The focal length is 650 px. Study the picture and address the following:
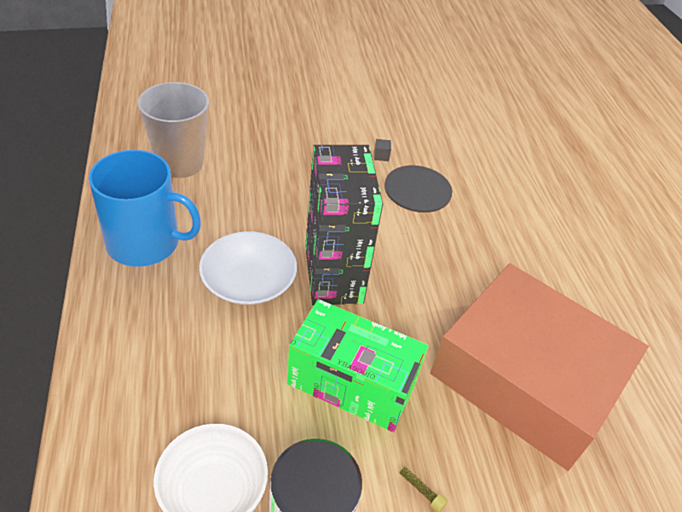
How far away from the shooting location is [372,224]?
689 millimetres

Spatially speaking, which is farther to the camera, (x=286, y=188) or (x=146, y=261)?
(x=286, y=188)

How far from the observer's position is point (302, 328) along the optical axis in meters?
0.663

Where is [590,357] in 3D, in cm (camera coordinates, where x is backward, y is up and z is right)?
(-67.6, -10.5, 25.9)

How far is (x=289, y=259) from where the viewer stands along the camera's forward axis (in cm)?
79.6

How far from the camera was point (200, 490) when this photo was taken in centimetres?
61.3

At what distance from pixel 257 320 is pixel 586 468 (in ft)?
1.269

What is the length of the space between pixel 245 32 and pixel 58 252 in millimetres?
1112

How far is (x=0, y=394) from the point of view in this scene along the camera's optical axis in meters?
1.645

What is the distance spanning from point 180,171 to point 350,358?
0.410 metres

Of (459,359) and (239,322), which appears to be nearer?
(459,359)

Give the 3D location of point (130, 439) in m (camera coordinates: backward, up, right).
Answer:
(-0.645, -0.181, -0.209)

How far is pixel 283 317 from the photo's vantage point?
765mm

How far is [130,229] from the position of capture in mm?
749

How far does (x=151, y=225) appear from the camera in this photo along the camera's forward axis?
0.756 m

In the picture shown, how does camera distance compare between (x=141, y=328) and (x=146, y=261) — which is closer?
(x=141, y=328)

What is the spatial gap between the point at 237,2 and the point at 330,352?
0.885 meters
